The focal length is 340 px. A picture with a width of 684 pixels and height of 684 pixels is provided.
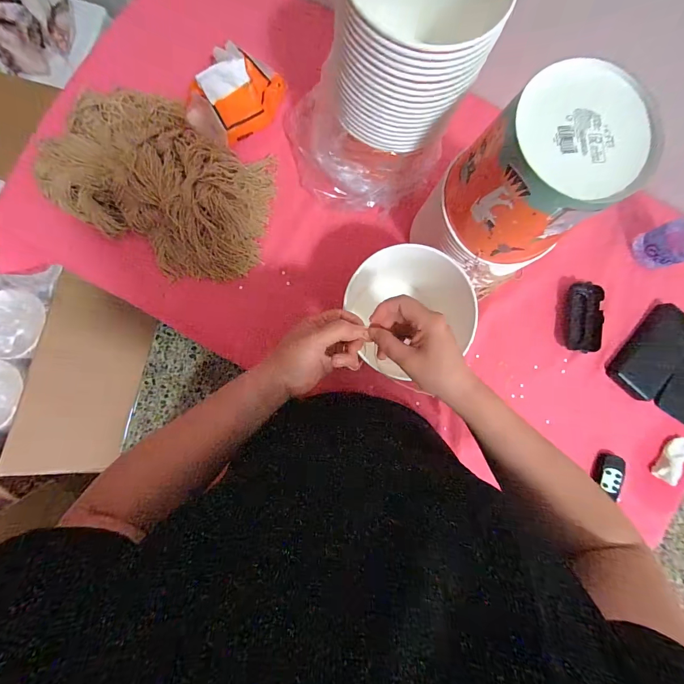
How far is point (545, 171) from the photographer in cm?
28.4

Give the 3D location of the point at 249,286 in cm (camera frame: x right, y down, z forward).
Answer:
(-14.7, -9.1, 53.9)

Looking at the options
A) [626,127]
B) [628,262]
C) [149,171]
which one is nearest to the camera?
[626,127]

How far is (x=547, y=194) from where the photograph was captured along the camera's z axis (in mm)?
288

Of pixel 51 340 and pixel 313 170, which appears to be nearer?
pixel 313 170

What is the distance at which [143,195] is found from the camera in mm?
453

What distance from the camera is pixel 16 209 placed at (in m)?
0.53

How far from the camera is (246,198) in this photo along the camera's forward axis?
0.50m

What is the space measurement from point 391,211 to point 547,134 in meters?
0.27

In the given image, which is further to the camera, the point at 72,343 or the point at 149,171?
the point at 72,343

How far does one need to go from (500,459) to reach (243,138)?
1.802 ft

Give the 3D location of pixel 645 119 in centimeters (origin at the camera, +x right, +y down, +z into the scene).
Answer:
(26.7, -19.7, 29.1)

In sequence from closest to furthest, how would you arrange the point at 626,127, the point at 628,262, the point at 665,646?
the point at 665,646
the point at 626,127
the point at 628,262

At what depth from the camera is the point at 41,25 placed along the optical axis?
0.71 meters

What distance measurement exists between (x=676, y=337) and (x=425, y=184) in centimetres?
46.9

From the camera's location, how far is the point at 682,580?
4.355 feet

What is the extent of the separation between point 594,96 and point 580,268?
338 mm

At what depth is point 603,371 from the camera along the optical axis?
1.830 ft

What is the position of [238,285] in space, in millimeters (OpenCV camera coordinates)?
(-164, -92, 535)

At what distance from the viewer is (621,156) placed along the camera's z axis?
0.29 m

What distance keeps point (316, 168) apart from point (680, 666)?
605 millimetres

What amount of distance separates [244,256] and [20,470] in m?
0.76

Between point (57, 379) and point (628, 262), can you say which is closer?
point (628, 262)
